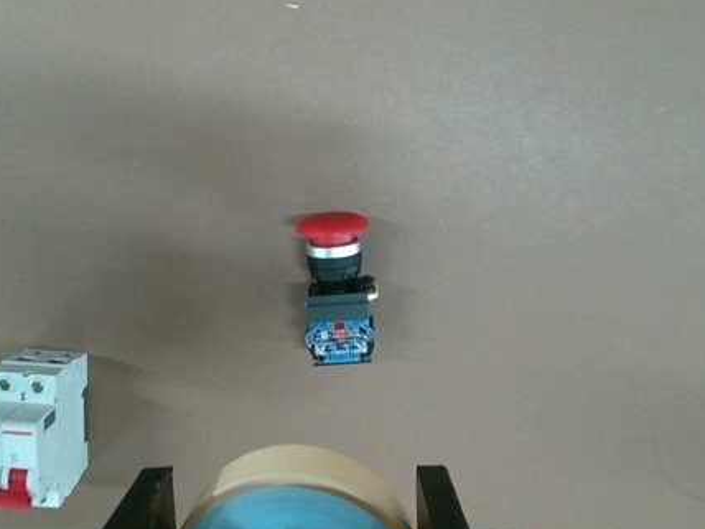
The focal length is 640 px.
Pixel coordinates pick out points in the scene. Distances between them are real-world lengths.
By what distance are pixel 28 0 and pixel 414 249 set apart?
0.803 feet

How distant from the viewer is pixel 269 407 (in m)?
0.374

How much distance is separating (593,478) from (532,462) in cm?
3.9

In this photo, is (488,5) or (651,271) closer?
(488,5)

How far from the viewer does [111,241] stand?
1.161 ft

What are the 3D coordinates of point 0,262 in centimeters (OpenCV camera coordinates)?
(-20.0, -0.1, 35.5)

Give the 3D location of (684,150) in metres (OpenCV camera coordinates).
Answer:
(0.179, -0.062, 0.348)

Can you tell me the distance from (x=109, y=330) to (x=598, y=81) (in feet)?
0.997

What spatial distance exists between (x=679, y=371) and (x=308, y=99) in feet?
0.861

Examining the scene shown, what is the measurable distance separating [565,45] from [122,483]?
357 mm

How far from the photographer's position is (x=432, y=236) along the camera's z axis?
0.356 m

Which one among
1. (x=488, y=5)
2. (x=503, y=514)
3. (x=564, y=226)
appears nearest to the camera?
(x=488, y=5)

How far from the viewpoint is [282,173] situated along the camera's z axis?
1.141 ft

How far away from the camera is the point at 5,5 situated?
32.8 centimetres

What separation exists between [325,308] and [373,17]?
15.5cm

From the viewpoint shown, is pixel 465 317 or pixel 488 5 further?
pixel 465 317

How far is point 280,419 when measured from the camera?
0.376 metres

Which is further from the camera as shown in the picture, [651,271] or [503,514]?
[503,514]

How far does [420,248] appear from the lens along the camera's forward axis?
14.05 inches

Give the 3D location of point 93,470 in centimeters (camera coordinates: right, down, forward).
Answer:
(-15.8, 12.5, 38.1)

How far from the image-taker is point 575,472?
384 millimetres

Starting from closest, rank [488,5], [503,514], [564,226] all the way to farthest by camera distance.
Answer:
1. [488,5]
2. [564,226]
3. [503,514]

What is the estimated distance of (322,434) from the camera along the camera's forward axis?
378 millimetres
